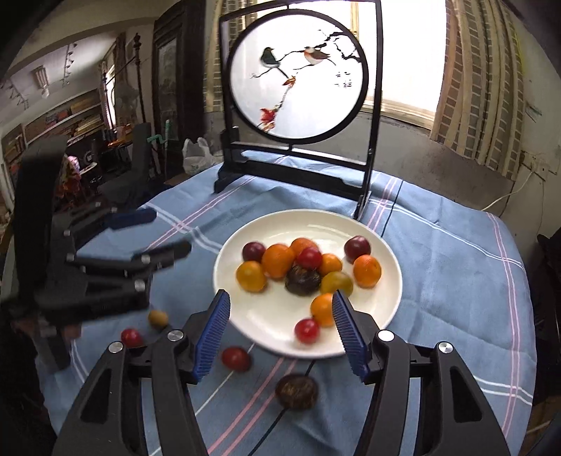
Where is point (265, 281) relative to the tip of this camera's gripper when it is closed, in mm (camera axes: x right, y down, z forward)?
(-22, 18, 144)

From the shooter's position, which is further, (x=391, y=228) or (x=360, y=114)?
(x=360, y=114)

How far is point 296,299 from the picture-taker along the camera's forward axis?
0.896 feet

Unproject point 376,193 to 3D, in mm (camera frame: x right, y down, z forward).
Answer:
(232, -111, 490)

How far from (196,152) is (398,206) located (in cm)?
119.0

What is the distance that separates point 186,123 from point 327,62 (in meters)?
1.372

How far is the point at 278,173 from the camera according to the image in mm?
480

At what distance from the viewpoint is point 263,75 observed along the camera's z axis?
0.344 m

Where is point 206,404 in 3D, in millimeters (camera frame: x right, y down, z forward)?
(-81, 178, 170)

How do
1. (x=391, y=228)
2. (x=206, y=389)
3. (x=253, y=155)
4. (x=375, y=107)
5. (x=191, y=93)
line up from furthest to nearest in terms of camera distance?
(x=191, y=93)
(x=253, y=155)
(x=391, y=228)
(x=375, y=107)
(x=206, y=389)

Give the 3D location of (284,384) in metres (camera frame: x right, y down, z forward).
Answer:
(0.002, 0.144, 0.179)

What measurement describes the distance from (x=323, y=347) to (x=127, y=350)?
0.632ft

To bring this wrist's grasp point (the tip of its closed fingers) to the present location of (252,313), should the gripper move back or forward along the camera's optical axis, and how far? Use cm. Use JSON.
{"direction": "forward", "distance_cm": 12.7}

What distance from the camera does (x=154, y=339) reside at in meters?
0.224

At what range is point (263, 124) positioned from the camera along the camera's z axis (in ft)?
1.373

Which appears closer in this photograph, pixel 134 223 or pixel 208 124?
pixel 134 223

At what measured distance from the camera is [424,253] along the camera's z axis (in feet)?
1.091

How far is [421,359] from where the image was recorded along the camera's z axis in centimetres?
6.5

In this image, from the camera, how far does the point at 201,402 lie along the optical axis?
0.562 feet

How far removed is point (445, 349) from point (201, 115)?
5.772 ft

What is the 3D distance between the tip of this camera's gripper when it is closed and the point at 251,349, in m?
0.138

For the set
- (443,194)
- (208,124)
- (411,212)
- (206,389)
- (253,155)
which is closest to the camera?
(206,389)

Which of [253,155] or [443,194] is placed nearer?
[253,155]

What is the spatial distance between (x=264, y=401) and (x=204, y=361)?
159 millimetres

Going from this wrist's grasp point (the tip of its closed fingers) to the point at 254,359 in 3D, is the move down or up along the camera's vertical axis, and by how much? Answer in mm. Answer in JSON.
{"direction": "down", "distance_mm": 100}

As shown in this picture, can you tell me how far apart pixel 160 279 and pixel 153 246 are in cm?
9.5

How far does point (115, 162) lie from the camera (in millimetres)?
2896
